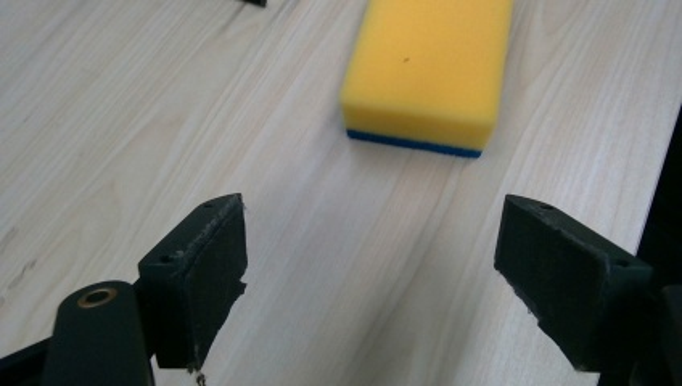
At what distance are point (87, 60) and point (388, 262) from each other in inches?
9.77

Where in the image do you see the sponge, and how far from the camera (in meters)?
(430,68), 0.156 meters

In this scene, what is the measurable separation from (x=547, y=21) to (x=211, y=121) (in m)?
0.20

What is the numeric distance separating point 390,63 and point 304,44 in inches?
3.16

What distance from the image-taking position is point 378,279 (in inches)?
6.34

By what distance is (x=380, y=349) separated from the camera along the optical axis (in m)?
0.15

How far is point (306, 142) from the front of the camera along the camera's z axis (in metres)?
0.19

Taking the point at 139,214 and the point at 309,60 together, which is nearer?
the point at 139,214

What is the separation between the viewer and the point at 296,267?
0.553ft

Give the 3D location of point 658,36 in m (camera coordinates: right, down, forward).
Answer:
(0.168, -0.083, 0.184)

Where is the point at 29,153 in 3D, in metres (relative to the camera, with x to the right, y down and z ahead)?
(-0.197, -0.025, 0.219)

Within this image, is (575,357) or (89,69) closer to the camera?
(575,357)

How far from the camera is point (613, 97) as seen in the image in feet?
0.58

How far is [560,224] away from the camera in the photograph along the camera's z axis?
0.257ft

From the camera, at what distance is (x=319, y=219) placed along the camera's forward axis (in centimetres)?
17.5

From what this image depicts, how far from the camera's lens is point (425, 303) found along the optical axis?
0.15 meters

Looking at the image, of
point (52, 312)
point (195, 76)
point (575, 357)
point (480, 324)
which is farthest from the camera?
point (195, 76)

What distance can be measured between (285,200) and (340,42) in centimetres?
10.5
